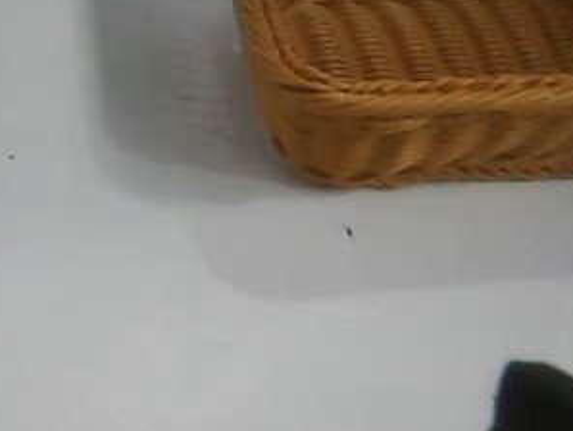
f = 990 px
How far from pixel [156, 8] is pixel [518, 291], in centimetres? Straight line: 24.9 cm.
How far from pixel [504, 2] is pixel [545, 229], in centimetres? Straight line: 15.6 cm.
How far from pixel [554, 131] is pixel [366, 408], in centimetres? Straight line: 15.3 cm.
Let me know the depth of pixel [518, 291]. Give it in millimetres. Around 460 mm.
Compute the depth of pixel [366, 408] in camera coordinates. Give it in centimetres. Maybe 40.9 cm.
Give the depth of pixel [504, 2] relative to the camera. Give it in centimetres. About 57.7 cm from the camera.
